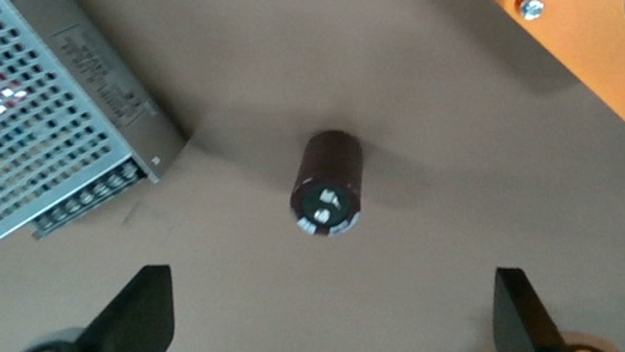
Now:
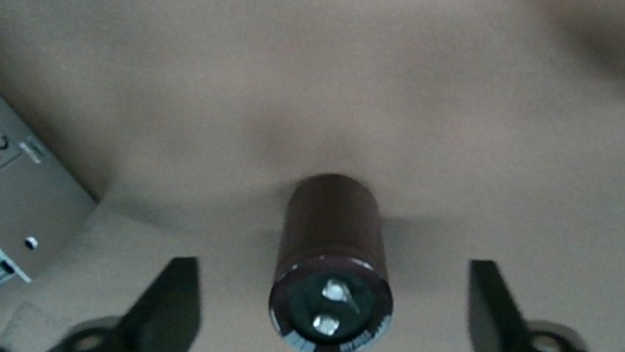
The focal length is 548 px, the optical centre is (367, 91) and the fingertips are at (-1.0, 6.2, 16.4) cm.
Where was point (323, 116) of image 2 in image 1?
[329, 93]
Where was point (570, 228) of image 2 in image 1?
[490, 173]
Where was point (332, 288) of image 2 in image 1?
[326, 194]
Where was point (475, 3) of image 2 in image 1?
[427, 26]
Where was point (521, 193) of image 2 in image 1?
[457, 148]
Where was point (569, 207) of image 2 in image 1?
[489, 159]
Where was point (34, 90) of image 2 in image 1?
[154, 72]
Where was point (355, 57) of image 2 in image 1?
[350, 57]
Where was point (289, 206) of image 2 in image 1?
[306, 147]
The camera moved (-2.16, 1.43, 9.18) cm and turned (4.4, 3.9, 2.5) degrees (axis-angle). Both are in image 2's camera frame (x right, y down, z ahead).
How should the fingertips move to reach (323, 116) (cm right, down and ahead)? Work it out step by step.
In image 1: (329, 93)
Lens distortion: small
With the camera's turn undone = (329, 93) rotated by (-4.4, -3.9, -2.5) degrees = (292, 138)
Parallax in x = 292 − 323 = -31 px
Pixels from centre = 292 − 367 = -75 px
Depth = (focal length × move right − pixels from centre × move ahead) / parallax = (548 × (-2.16) − (-75) × 9.18) / (-31) = (-1183.68 − (-688.5)) / (-31) = -495.18 / (-31) = 16.0 cm
Right of the camera = (x − centre x) × depth / focal length = (323 − 367) × 16.0 / 548 = -1.3 cm
Down from the camera = (y − centre y) × depth / focal length = (116 − 91) × 16.0 / 548 = 0.7 cm
Offset = (right, down, depth) − fingertips = (-1.3, 0.7, 16.0) − (-1.0, 6.2, 16.4) = (-0.3, -5.5, -0.4) cm
Would the fingertips close on that exact spot? no
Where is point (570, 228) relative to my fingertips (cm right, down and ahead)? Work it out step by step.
In image 1: (490, 173)
Lens distortion: small
With the camera's turn undone = (490, 173) rotated by (-4.4, -3.9, -2.5) degrees = (457, 211)
Parallax in x = 457 − 570 = -113 px
Pixels from centre = 457 − 367 = 90 px
Depth = (focal length × move right − pixels from centre × move ahead) / parallax = (548 × (-2.16) − 90 × 9.18) / (-113) = (-1183.68 − 826.2) / (-113) = -2009.88 / (-113) = 17.8 cm
Right of the camera = (x − centre x) × depth / focal length = (570 − 367) × 17.8 / 548 = 6.6 cm
Down from the camera = (y − centre y) × depth / focal length = (228 − 91) × 17.8 / 548 = 4.5 cm
Offset = (right, down, depth) − fingertips = (6.6, 4.5, 17.8) − (-1.0, 6.2, 16.4) = (7.6, -1.7, 1.4) cm
Would the fingertips close on that exact spot? no
